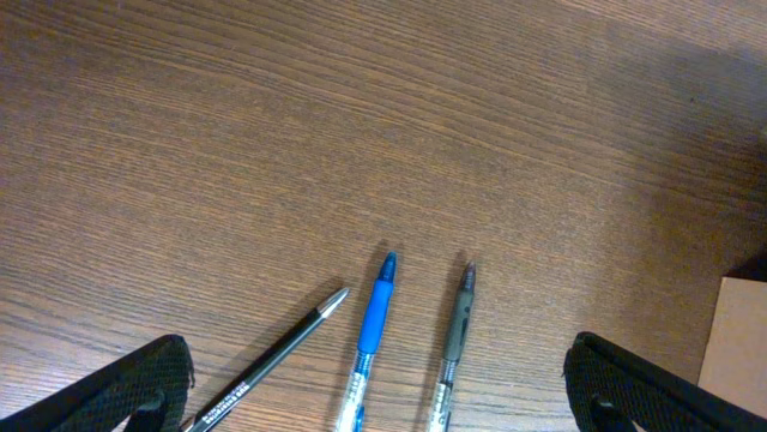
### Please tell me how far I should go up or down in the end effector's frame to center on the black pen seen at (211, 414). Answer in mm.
down: 113

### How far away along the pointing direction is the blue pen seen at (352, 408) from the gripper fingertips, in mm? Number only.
77

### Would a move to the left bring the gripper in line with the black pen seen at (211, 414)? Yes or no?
yes

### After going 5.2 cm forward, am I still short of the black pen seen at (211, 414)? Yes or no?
yes

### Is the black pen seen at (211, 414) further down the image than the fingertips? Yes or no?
yes

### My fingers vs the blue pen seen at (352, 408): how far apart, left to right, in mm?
left: 17

